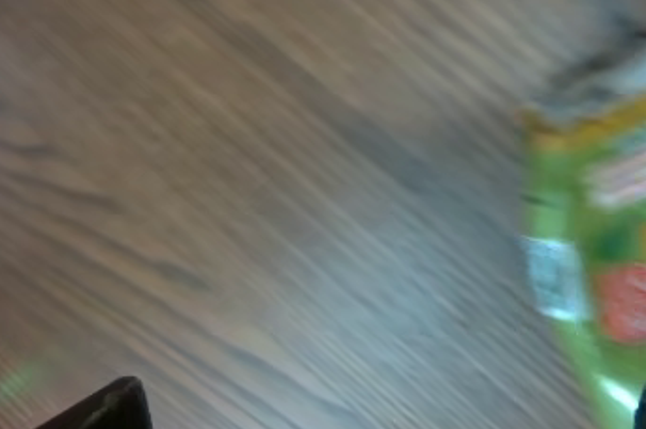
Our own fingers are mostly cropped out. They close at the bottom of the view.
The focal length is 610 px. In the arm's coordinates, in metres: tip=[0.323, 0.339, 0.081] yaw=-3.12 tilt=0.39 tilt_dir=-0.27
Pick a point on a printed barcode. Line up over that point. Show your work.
Printed barcode: at (554, 268)
Going straight down, the gripper lands at: (501, 224)
Error right in the picture ≈ 0.019 m
Error up in the picture ≈ 0.008 m, ignoring height (the point only appears below the landing spot because of the viewpoint)
Picture right, in the arm's axes = (cos(yaw), sin(yaw)) = (cos(-3.12), sin(-3.12)) = (-1.000, -0.022)
Picture up, in the arm's axes = (-sin(yaw), cos(yaw)) = (0.022, -1.000)
Move = error right × picture right + error up × picture up = 0.019 × (-1.000, -0.022) + 0.008 × (0.022, -1.000) = (-0.019, -0.008) m
New position = tip + move = (0.323, 0.339) + (-0.019, -0.008) = (0.304, 0.331) m
Distance to move = √((-0.019)² + (-0.008)²) = 0.021 m
Lined up before moving (within 0.02 m)? 0.021 ≥ 0.02, so no
